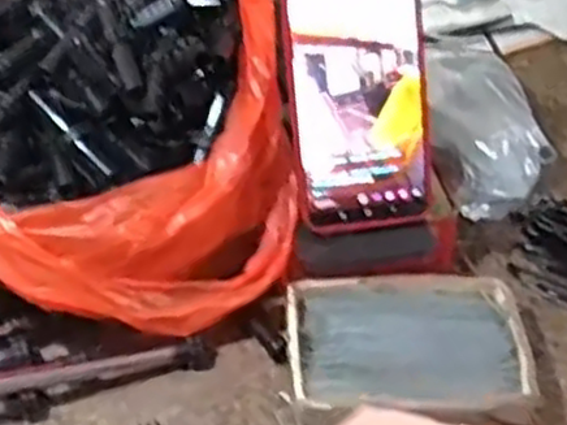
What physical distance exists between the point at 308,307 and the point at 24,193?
7.14 inches

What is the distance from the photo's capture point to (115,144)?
20.43 inches

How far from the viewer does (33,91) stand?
0.52m

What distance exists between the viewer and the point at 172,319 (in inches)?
20.13

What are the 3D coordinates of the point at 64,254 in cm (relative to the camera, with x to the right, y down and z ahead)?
(-12.0, 2.3, 47.6)

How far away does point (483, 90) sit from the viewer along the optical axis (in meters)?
0.59

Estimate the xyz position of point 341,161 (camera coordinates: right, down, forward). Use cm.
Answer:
(3.4, -3.0, 51.6)

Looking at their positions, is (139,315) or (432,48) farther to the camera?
(432,48)

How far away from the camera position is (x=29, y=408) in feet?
1.65

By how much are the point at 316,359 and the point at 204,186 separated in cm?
11.7

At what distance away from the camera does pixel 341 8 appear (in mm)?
492

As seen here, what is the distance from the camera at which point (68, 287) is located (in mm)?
482

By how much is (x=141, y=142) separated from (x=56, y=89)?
64 mm

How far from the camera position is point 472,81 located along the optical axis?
1.947 ft

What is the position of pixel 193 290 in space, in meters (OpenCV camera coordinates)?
(-0.053, 0.045, 0.514)

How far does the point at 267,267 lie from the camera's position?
52.1 cm

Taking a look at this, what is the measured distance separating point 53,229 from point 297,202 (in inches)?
5.69

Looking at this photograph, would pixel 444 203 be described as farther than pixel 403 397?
Yes

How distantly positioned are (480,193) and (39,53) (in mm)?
289

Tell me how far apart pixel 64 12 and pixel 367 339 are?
27.1 centimetres

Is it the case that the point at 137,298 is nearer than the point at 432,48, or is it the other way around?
the point at 137,298

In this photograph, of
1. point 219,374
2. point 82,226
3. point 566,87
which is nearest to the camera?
point 82,226

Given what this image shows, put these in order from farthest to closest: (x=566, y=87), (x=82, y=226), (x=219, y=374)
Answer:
(x=566, y=87) > (x=219, y=374) > (x=82, y=226)
